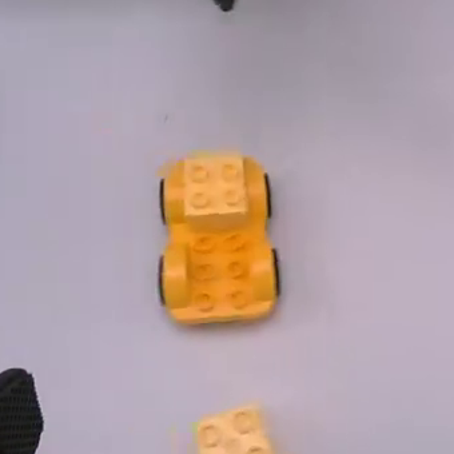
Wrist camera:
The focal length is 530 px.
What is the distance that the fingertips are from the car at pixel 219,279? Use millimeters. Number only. 176
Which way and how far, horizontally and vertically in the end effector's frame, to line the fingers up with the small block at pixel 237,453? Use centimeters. left by 2.2, down by 12.6
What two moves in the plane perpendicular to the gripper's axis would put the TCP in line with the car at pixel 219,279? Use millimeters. left by 35, down by 79
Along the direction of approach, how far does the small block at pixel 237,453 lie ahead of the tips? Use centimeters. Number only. 8.8
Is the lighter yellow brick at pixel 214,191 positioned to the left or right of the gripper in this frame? left
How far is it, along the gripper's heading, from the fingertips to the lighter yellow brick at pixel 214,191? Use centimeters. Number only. 17.6
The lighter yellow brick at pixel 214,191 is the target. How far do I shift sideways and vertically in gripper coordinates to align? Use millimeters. left by 38, down by 40
